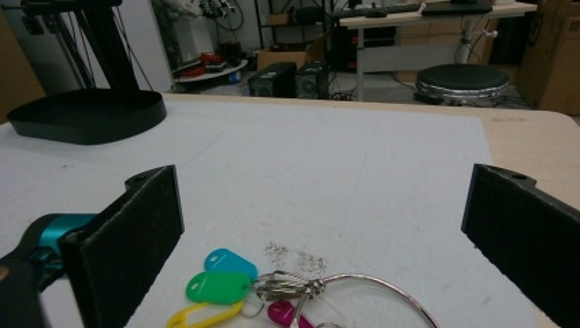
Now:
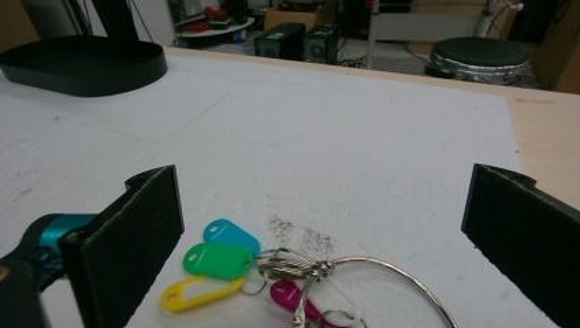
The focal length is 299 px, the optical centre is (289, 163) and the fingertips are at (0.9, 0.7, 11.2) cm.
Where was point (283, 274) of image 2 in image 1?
[280, 294]
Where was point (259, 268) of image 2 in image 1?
[256, 291]
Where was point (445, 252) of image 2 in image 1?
[430, 264]
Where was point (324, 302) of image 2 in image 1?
[318, 317]
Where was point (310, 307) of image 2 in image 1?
[304, 322]
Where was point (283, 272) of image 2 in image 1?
[279, 293]
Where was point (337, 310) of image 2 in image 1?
[329, 323]
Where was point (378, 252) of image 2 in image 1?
[367, 268]
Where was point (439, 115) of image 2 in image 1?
[421, 139]
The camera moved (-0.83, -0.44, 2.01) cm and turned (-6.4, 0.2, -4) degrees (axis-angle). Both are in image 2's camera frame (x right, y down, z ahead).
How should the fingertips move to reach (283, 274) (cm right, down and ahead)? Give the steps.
In image 1: (280, 294)
Lens distortion: small
With the camera's turn undone = (280, 294) rotated by (6.4, -0.2, 4) degrees = (272, 255)
Parallax in y = 255 − 274 = -19 px
Pixels from centre = 255 − 163 = 92 px
Depth = (focal length × move down − pixels from centre × move ahead) / parallax = (299 × (-0.44) − 92 × 2.01) / (-19) = (-131.56 − 184.92) / (-19) = -316.48 / (-19) = 16.7 cm
Right of the camera = (x − centre x) × depth / focal length = (283 − 289) × 16.7 / 299 = -0.3 cm
Down from the camera = (y − centre y) × depth / focal length = (274 − 163) × 16.7 / 299 = 6.2 cm
Offset = (right, down, depth) − fingertips = (-0.3, 6.2, 16.7) − (0.9, 0.7, 11.2) = (-1.2, 5.5, 5.5) cm
If I closed now, would that point be between the fingertips? no
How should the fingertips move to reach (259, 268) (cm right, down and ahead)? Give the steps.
In image 1: (256, 291)
Lens distortion: small
With the camera's turn undone = (256, 291) rotated by (6.4, -0.2, 4) degrees = (249, 251)
Parallax in y = 251 − 268 = -17 px
Pixels from centre = 251 − 163 = 88 px
Depth = (focal length × move down − pixels from centre × move ahead) / parallax = (299 × (-0.44) − 88 × 2.01) / (-17) = (-131.56 − 176.88) / (-17) = -308.44 / (-17) = 18.1 cm
Right of the camera = (x − centre x) × depth / focal length = (259 − 289) × 18.1 / 299 = -1.8 cm
Down from the camera = (y − centre y) × depth / focal length = (268 − 163) × 18.1 / 299 = 6.4 cm
Offset = (right, down, depth) − fingertips = (-1.8, 6.4, 18.1) − (0.9, 0.7, 11.2) = (-2.7, 5.7, 6.9) cm
If I closed now, would that point be between the fingertips? no
